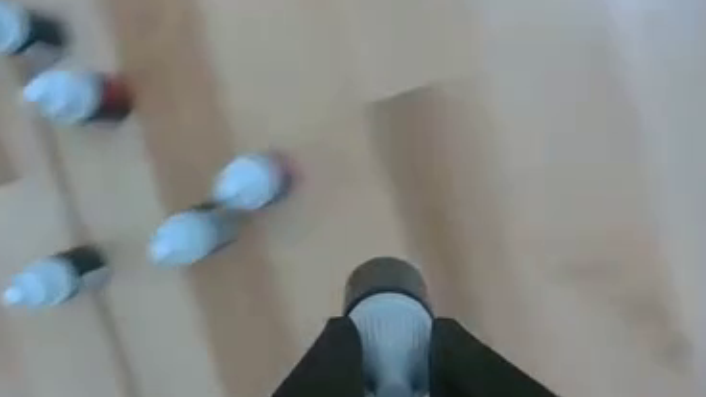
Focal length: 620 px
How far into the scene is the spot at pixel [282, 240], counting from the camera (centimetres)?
Maybe 24.2cm.
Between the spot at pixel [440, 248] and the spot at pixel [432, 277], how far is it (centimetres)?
roughly 1.1cm
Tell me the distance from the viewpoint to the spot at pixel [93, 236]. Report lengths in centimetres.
Somewhere near 25.5cm.
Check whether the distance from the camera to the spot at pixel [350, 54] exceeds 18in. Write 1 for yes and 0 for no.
0
